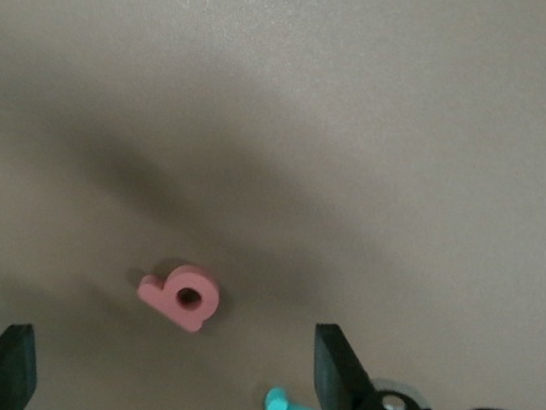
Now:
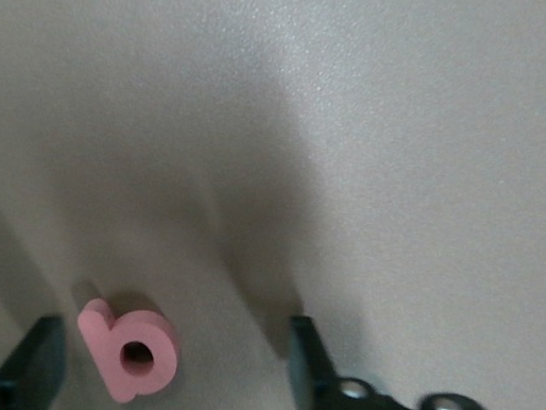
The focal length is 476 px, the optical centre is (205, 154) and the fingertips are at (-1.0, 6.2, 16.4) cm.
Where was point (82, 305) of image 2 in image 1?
[137, 283]
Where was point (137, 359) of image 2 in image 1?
[190, 300]
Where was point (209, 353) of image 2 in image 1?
[247, 281]
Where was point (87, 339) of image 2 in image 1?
[151, 303]
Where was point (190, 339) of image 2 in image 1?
[227, 273]
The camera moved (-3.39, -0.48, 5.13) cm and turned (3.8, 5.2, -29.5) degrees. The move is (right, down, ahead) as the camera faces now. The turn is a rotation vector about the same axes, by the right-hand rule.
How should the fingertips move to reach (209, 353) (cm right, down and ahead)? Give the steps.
Match in image 1: (247, 281)
Lens distortion: small
With the camera's turn undone = (247, 281) rotated by (-3.8, -5.2, 29.5) degrees = (128, 308)
Disparity in x = 128 − 209 = -81 px
Pixels from centre = 128 − 205 = -77 px
Depth = (focal length × move right − pixels from centre × move ahead) / disparity = (476 × (-3.39) − (-77) × 5.13) / (-81) = (-1613.64 − (-395.01)) / (-81) = -1218.63 / (-81) = 15.0 cm
Right of the camera = (x − centre x) × depth / focal length = (209 − 205) × 15.0 / 476 = 0.1 cm
Down from the camera = (y − centre y) × depth / focal length = (353 − 154) × 15.0 / 476 = 6.3 cm
Offset = (right, down, depth) − fingertips = (0.1, 6.3, 15.0) − (-1.0, 6.2, 16.4) = (1.1, 0.1, -1.4) cm
Between the fingers? yes
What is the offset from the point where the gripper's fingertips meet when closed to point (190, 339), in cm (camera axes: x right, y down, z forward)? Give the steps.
Match in image 1: (227, 273)
Lens distortion: small
With the camera's turn undone = (227, 273) rotated by (-3.8, -5.2, 29.5) degrees = (115, 291)
Disparity in x = 115 − 190 = -75 px
Pixels from centre = 115 − 205 = -90 px
Depth = (focal length × move right − pixels from centre × move ahead) / disparity = (476 × (-3.39) − (-90) × 5.13) / (-75) = (-1613.64 − (-461.7)) / (-75) = -1151.94 / (-75) = 15.4 cm
Right of the camera = (x − centre x) × depth / focal length = (190 − 205) × 15.4 / 476 = -0.5 cm
Down from the camera = (y − centre y) × depth / focal length = (339 − 154) × 15.4 / 476 = 6.0 cm
Offset = (right, down, depth) − fingertips = (-0.5, 6.0, 15.4) − (-1.0, 6.2, 16.4) = (0.5, -0.2, -1.0) cm
Between the fingers? yes
